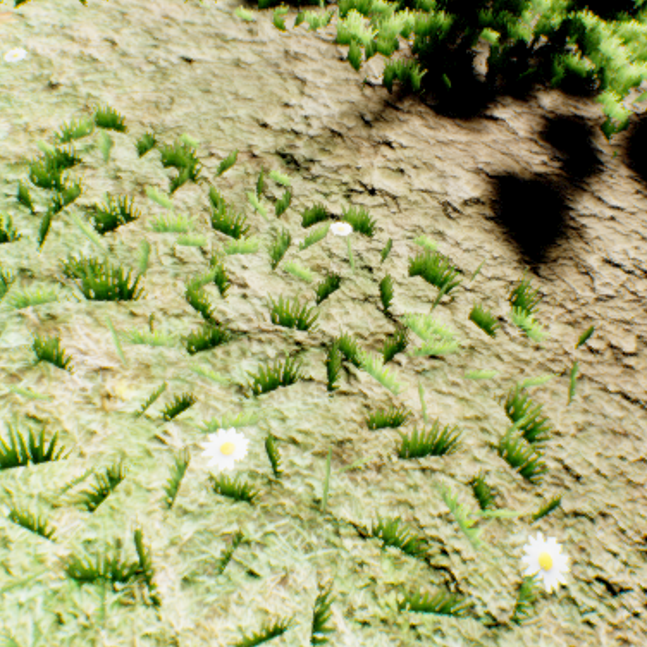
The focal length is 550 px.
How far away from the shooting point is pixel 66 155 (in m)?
1.34

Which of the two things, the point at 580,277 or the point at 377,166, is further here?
the point at 377,166

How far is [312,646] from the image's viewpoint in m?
0.86

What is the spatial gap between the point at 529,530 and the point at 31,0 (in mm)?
2368

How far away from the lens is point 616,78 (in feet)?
7.24

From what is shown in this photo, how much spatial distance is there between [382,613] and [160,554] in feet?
1.16

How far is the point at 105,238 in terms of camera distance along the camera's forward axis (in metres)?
1.30

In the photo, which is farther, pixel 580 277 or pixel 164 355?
pixel 580 277

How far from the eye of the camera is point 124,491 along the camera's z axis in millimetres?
970

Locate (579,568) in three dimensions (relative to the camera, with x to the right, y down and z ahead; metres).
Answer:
(0.43, 0.41, 0.98)

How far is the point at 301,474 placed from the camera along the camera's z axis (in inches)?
39.9

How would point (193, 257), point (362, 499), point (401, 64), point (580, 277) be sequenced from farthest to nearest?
point (401, 64) > point (580, 277) > point (193, 257) > point (362, 499)

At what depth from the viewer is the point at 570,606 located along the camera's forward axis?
934 millimetres

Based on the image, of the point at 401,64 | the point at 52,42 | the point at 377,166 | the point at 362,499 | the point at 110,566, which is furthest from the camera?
the point at 401,64

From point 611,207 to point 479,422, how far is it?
41.8 inches

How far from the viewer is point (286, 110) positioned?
1.79 meters

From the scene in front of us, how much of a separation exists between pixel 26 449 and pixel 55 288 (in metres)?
0.32

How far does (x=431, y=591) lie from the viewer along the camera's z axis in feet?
3.05

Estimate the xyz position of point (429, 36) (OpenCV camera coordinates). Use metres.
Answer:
(0.43, -1.17, 2.09)

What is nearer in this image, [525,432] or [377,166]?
[525,432]

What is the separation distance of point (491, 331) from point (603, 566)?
0.48 metres

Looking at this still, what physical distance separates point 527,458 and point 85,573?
74 cm

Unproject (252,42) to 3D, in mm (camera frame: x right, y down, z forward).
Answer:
(-282, -1115, 2055)
